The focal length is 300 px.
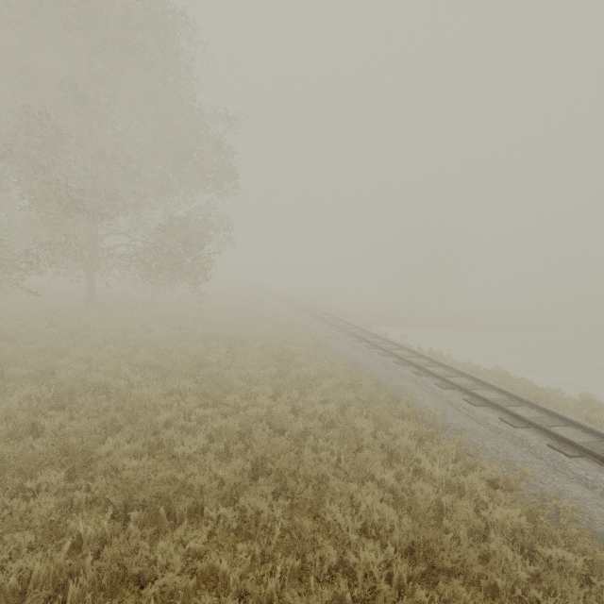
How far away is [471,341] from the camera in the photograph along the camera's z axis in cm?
2886

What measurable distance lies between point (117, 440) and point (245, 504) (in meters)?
3.05

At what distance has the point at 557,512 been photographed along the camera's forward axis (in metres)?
5.29

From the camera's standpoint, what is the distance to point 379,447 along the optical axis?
6.91 metres

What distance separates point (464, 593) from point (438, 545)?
19.5 inches

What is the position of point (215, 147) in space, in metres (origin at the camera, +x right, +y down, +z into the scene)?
(-4.83, -8.63, 16.89)

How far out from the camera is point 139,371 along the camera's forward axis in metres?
9.39

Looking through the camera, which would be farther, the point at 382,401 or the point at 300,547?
the point at 382,401

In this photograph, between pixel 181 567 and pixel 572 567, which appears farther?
pixel 572 567

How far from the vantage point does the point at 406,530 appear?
4445mm

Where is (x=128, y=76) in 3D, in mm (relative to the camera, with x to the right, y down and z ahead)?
(-9054, -11768, 15789)

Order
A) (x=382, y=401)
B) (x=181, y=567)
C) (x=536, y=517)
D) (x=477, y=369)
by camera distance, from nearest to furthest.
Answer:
1. (x=181, y=567)
2. (x=536, y=517)
3. (x=382, y=401)
4. (x=477, y=369)

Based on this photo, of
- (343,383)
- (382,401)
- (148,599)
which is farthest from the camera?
(343,383)

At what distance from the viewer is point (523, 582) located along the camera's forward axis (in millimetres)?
3916

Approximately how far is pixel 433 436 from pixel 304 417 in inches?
130

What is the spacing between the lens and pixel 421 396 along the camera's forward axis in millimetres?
9617

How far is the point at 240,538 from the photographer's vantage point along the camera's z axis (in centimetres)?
437

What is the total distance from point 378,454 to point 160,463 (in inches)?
174

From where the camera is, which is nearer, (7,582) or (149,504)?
(7,582)
